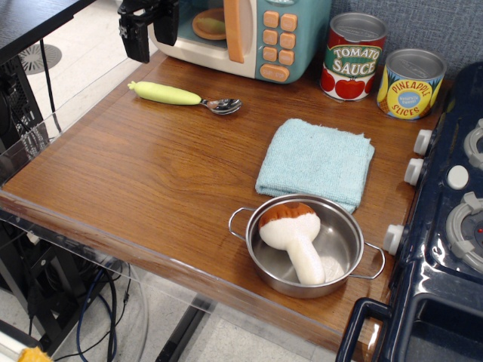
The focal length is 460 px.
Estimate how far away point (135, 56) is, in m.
0.531
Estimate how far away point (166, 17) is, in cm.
55.2
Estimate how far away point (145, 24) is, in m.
0.501
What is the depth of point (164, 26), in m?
0.560
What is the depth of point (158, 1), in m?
0.508
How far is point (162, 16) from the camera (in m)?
0.541
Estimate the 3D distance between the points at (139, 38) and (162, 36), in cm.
7.4
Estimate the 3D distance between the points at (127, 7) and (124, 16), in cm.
1.1
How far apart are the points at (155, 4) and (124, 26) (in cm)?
4.6
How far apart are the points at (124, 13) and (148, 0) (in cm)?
3.7
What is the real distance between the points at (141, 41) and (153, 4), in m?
0.042
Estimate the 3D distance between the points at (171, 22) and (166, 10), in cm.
1.5
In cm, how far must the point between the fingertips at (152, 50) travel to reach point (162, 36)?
2.8
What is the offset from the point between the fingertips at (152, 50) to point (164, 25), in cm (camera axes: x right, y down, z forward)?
1.4, -3.1, 0.4
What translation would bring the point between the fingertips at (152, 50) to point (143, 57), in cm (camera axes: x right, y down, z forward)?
-0.3, 1.8, -3.3
